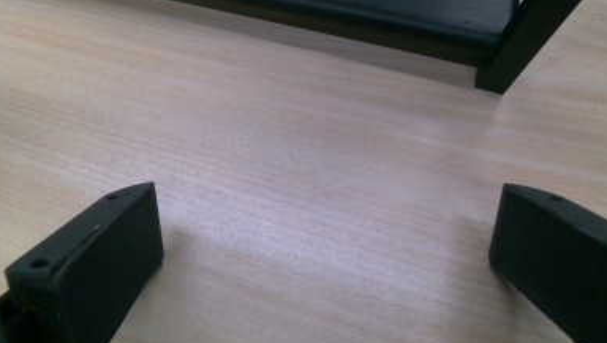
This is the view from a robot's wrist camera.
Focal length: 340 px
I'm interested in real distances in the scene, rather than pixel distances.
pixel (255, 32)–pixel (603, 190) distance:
131 mm
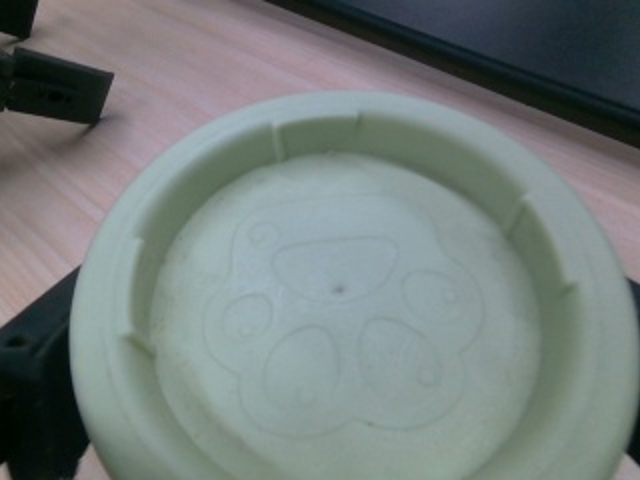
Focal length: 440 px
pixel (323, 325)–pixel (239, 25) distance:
214 mm
